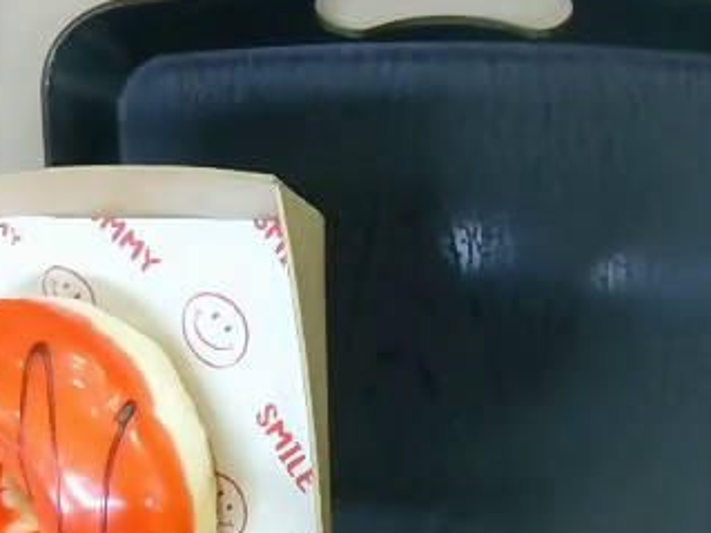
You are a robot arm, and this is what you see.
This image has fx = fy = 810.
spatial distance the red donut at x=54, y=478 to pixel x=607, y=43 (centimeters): 21.8
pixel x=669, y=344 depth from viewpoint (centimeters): 27.2
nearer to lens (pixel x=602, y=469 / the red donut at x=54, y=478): red donut at x=54, y=478
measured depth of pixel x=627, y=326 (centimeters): 27.4
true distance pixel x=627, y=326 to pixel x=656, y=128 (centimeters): 7.0
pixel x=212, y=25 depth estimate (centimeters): 27.7
